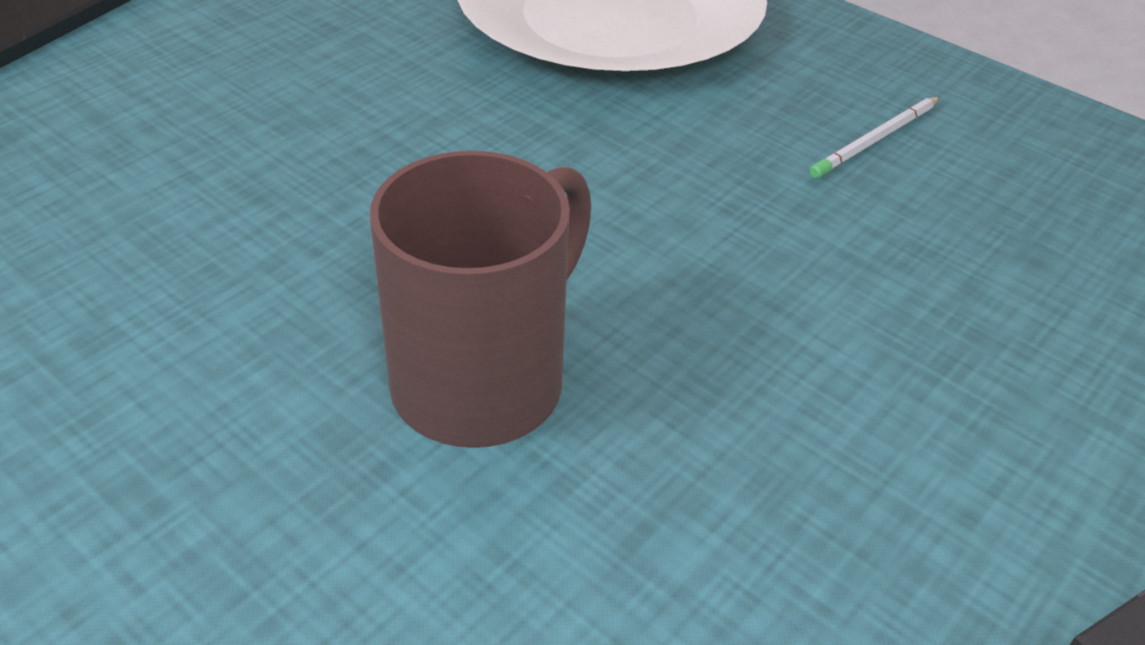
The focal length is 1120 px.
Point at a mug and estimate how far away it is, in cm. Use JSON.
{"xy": [476, 321], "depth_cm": 40.1}
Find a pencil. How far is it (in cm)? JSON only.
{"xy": [871, 137], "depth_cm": 60.8}
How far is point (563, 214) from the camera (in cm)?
41.1
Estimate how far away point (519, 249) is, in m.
0.462
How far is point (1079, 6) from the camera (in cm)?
260.7
